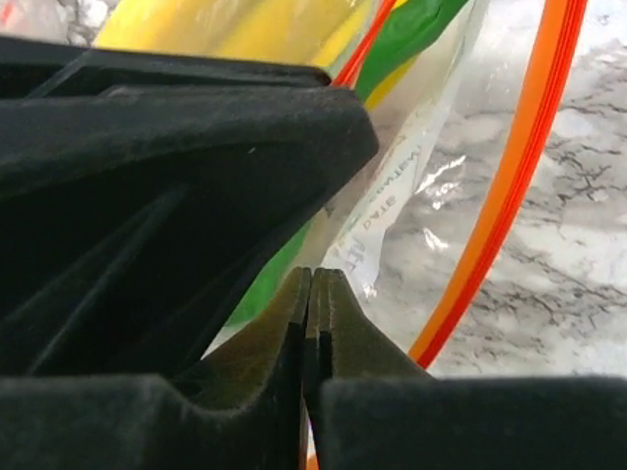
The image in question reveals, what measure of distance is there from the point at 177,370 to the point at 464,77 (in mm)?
240

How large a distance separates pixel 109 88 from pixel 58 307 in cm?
2.7

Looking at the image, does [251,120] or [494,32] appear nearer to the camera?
[251,120]

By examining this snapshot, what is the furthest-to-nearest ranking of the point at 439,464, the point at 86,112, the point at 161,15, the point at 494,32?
1. the point at 494,32
2. the point at 161,15
3. the point at 86,112
4. the point at 439,464

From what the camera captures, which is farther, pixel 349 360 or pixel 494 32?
pixel 494 32

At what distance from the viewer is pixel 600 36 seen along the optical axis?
0.257 metres

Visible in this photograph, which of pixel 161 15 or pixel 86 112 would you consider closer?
pixel 86 112

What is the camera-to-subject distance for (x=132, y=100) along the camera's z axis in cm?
6.6

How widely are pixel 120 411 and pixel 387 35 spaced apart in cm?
14.5

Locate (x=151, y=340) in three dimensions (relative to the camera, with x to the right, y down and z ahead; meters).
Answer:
(-0.024, 0.016, 0.088)

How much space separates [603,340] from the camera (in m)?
0.243

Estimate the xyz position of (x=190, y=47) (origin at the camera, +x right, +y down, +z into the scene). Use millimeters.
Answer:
(-41, -62, 188)

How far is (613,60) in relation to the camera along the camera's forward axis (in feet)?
0.831

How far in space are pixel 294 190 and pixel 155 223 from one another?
2.3cm

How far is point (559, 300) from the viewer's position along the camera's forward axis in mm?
253

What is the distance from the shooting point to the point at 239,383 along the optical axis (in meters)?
0.077

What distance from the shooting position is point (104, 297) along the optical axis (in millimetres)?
74

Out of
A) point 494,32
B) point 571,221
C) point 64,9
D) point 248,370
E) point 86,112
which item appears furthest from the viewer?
point 64,9

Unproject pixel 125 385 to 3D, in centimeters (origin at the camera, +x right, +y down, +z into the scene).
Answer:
(-1.1, 0.9, 3.5)

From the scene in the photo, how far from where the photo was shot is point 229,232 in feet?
0.279

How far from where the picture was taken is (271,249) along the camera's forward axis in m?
0.092

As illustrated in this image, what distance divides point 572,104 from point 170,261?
237 millimetres
